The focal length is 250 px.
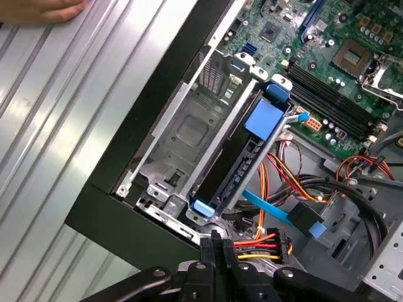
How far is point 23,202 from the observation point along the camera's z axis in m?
0.35

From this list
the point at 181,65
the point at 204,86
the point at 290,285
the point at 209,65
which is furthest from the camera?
the point at 204,86

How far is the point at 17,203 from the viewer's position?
35.4 centimetres

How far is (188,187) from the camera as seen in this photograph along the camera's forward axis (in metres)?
0.20

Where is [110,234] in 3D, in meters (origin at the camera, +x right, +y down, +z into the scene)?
(-0.066, 0.058, 0.179)

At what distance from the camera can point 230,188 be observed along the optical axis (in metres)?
0.20

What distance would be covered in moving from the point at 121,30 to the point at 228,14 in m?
0.22

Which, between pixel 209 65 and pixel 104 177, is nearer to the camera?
pixel 104 177

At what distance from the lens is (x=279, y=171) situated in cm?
27.5

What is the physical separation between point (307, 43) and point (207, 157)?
0.24 m

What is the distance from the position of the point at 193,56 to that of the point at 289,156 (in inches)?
8.81

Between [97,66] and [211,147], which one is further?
[97,66]

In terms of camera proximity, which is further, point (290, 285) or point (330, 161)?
point (330, 161)

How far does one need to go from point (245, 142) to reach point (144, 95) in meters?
0.08

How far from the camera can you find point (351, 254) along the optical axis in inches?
12.55

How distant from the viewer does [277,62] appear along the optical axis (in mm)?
328

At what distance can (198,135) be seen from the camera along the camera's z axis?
347 millimetres

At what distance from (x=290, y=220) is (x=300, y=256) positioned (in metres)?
0.24

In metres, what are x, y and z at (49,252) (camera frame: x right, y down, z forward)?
(-0.220, 0.142, 0.358)

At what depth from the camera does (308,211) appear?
14.2 centimetres

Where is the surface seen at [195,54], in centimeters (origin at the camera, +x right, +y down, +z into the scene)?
(-0.5, -7.0, 17.4)

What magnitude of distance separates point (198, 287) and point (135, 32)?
34.7 centimetres

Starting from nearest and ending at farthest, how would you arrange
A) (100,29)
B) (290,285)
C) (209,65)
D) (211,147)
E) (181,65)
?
(290,285) < (181,65) < (211,147) < (209,65) < (100,29)
